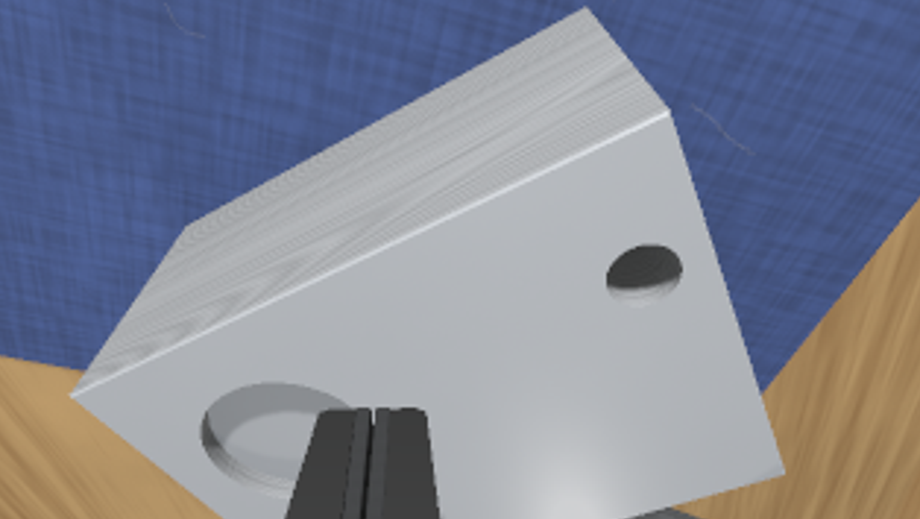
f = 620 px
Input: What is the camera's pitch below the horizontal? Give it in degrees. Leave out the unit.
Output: 58
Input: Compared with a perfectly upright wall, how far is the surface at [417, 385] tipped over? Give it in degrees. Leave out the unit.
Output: 90
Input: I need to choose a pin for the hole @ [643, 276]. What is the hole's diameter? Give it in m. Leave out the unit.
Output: 0.013
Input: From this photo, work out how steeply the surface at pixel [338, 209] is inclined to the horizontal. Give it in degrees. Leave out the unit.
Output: 90
